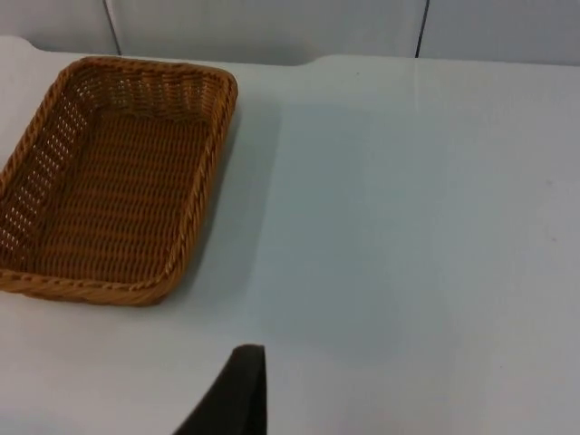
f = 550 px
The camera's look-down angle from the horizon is 53°.
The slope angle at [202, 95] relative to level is 76°.
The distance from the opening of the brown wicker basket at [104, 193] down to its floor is 2 inches.
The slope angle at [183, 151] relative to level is 1°.
